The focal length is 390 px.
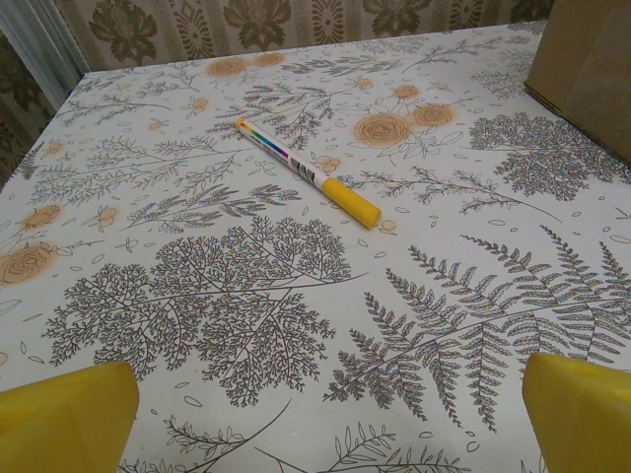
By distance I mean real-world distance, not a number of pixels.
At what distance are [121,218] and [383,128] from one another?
0.19 m

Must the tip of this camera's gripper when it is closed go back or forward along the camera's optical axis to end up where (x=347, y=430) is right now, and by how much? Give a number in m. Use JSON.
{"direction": "forward", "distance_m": 0.056}

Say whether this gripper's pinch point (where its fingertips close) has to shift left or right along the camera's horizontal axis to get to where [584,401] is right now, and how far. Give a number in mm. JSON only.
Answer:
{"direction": "right", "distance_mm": 48}

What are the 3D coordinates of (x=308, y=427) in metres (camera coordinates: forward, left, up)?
(0.151, 0.004, -0.075)

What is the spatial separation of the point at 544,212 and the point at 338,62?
23.0 cm

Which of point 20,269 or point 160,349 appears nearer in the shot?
point 160,349

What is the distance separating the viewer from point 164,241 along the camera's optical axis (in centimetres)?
22.4

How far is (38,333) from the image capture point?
0.19m

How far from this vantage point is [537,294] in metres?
0.18

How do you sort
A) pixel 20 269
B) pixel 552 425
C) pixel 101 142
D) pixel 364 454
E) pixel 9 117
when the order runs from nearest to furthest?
pixel 552 425 < pixel 364 454 < pixel 20 269 < pixel 101 142 < pixel 9 117

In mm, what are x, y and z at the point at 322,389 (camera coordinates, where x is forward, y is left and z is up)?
(161, -2, -64)

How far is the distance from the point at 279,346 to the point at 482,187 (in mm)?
151

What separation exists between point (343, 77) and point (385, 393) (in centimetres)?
27.0

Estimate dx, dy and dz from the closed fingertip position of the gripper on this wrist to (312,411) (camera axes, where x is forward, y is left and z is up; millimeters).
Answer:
(62, 5, -36)

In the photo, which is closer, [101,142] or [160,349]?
[160,349]

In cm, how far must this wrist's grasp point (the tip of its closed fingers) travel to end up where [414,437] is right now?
7.5

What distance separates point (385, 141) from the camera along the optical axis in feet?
0.88

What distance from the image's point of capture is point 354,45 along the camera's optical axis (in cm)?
37.4

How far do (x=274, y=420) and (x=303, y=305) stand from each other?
0.176 feet

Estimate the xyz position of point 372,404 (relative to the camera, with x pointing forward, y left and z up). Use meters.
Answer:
(0.155, -0.022, -0.068)

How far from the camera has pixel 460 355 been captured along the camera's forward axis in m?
0.17

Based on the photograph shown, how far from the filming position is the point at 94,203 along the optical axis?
9.97 inches

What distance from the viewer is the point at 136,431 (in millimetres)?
156

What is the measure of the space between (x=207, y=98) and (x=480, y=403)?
0.31 metres

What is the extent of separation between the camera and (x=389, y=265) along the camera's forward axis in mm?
199

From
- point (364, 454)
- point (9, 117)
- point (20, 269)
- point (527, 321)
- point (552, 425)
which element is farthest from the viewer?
point (9, 117)

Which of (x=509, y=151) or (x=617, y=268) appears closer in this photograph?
(x=617, y=268)
